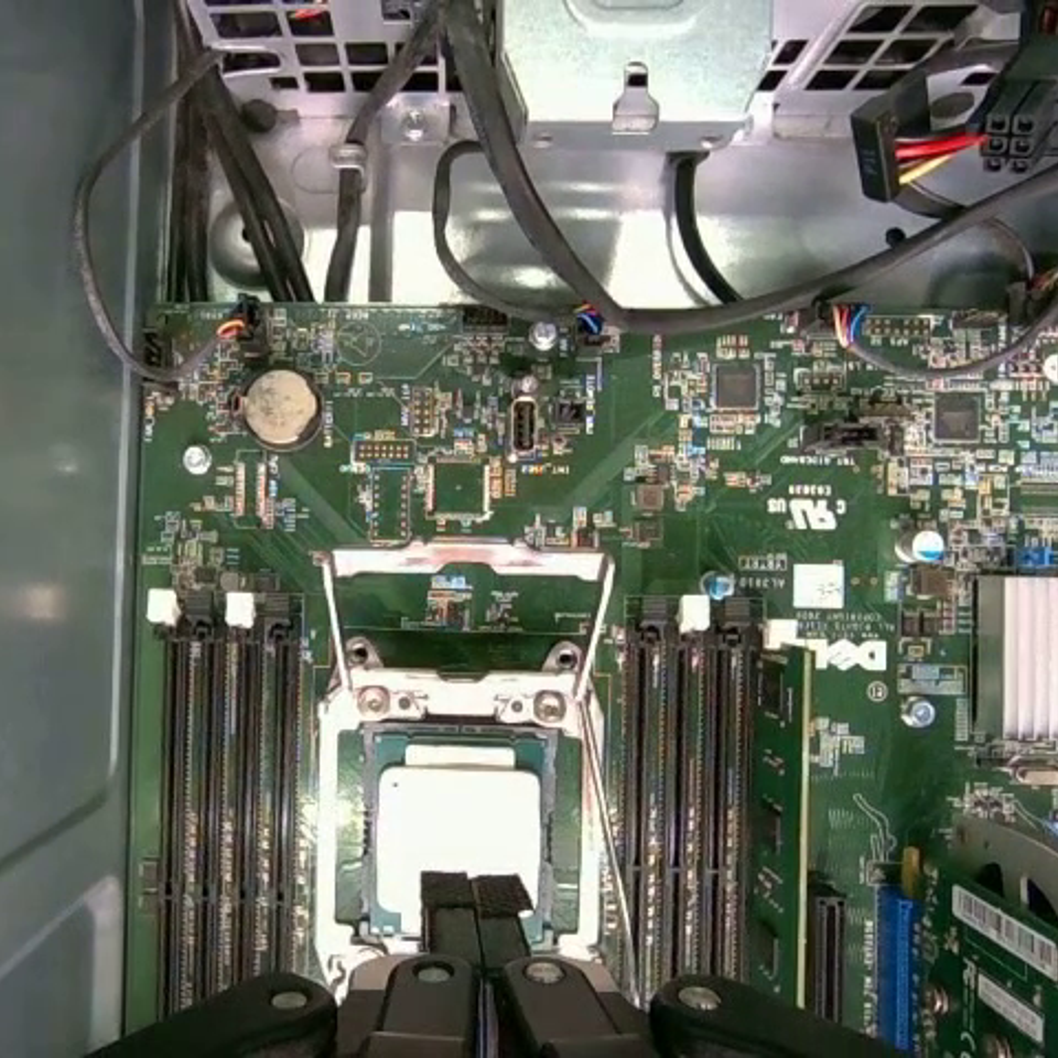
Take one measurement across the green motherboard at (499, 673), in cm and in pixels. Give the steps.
Actual span ≈ 22.7 cm
Edges: (134, 662), (980, 688)
Span in the image = √((980 - 134)² + (688 - 662)²) = 846 px
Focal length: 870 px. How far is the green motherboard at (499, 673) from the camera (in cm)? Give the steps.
Depth = focal length · actual span / span in the image = 870 · 22.7 / 846 = 23.3 cm
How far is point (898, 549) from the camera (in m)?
0.23
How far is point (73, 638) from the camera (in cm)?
21.1
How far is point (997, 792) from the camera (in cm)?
22.7
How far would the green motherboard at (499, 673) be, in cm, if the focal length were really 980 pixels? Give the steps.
Depth = focal length · actual span / span in the image = 980 · 22.7 / 846 = 26.3 cm
